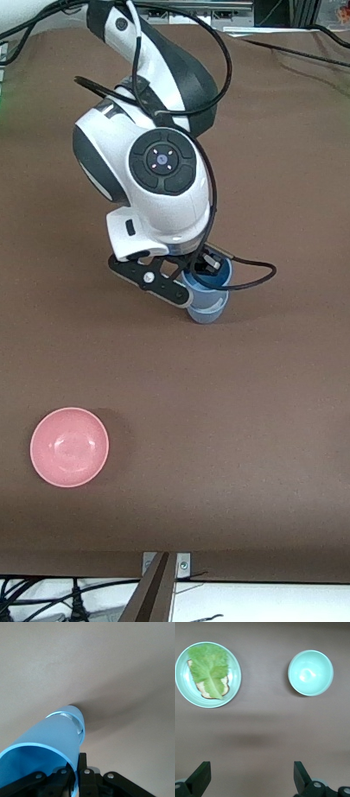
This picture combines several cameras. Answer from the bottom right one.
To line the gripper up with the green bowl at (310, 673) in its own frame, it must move 160mm up.
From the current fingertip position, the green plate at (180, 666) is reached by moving 238mm to the left, 177mm up and 281mm forward.
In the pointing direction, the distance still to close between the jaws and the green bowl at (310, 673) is 314mm.
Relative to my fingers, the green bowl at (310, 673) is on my right.
